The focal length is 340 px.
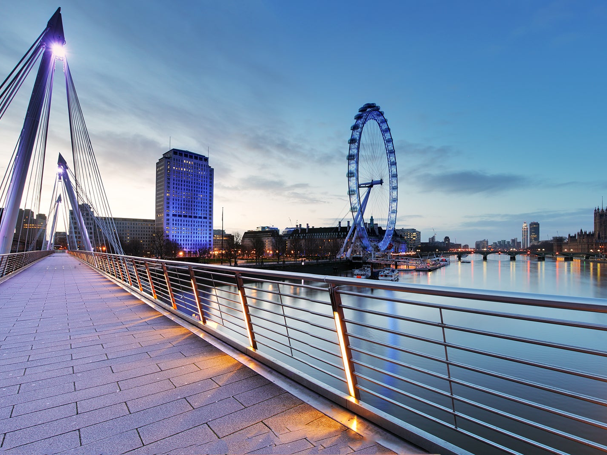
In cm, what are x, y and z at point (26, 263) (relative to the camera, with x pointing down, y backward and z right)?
(300, -2972, -2304)

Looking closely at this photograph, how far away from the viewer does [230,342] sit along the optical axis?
519cm

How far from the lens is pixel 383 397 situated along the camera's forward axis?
9.29 feet

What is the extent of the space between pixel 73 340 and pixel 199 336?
81.7 inches

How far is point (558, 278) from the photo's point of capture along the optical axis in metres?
58.5

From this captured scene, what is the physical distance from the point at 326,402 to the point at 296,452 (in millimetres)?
784

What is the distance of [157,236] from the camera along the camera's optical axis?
78.9m

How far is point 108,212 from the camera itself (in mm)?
27332

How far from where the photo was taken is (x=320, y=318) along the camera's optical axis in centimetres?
2635

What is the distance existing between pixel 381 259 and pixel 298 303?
1719 inches

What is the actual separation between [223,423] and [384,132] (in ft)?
185

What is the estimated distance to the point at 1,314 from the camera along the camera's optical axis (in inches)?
316

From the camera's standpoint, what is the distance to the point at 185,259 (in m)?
65.1

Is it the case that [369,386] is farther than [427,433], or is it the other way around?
[369,386]

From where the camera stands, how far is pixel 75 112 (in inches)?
901

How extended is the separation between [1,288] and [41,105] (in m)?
6.70

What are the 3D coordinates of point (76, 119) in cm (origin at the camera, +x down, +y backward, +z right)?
(-711, -2337, -1493)

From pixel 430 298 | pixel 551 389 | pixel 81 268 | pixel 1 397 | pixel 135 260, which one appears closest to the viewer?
pixel 551 389

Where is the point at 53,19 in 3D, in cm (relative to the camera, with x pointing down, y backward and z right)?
(-783, -1340, -941)

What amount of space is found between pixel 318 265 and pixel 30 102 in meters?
54.2

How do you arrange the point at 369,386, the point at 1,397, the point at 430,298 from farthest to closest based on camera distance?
the point at 430,298 > the point at 369,386 > the point at 1,397

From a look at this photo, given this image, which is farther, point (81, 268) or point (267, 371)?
point (81, 268)

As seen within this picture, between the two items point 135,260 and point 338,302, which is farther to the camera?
point 135,260
